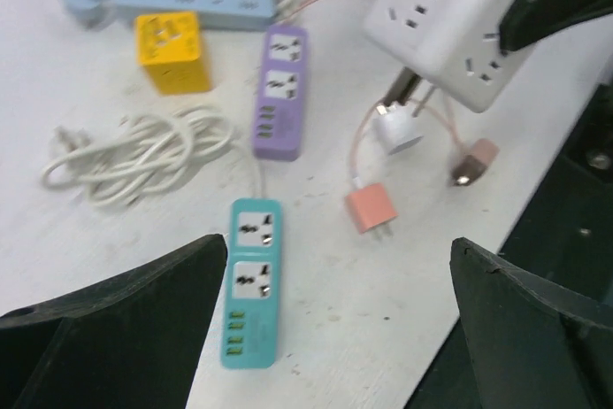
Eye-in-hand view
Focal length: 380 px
How much lateral travel brings the tool tip in line with the yellow cube?
Answer:
That's 175mm to the left.
left or right of the jaws: the purple power strip
Answer:
From what I can see, left.
How far off is the yellow cube from whoever took this picture?
Answer:
Close to 381mm.
remaining end effector advance to the purple power strip?
Answer:
266mm or so.
